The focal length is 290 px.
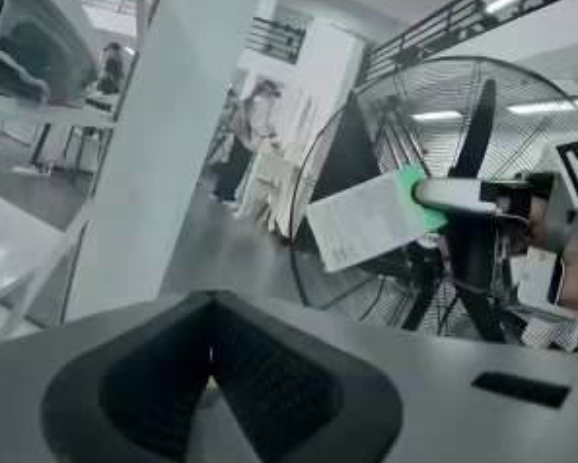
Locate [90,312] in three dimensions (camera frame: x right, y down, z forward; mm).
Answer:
(-529, 259, 720)

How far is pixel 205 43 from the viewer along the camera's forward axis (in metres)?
0.558

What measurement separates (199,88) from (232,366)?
635mm

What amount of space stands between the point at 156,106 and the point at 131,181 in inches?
7.72

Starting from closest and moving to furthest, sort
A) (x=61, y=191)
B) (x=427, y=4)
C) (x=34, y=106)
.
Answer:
(x=34, y=106) < (x=61, y=191) < (x=427, y=4)

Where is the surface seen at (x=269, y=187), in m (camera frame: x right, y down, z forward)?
(-0.209, -0.484, 3.327)

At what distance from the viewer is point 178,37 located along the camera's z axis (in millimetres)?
538

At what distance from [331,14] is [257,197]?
3931 millimetres

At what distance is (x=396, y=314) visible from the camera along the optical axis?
80.8 centimetres

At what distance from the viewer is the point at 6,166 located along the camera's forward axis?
5.399ft

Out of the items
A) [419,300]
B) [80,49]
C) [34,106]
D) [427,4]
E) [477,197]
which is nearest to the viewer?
[477,197]

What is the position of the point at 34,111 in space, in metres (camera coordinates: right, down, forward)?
(-0.417, -0.177, 0.337)

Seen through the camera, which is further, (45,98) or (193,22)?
(193,22)

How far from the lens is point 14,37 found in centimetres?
24.7

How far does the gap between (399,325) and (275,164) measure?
260.8cm

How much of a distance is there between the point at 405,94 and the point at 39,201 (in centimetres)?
228.7

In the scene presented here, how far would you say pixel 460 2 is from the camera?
3.224 metres

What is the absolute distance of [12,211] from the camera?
0.702m

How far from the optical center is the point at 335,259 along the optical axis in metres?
0.310

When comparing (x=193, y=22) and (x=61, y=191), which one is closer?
(x=193, y=22)

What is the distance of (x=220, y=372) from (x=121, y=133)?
653 mm

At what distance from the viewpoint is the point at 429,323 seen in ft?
2.577
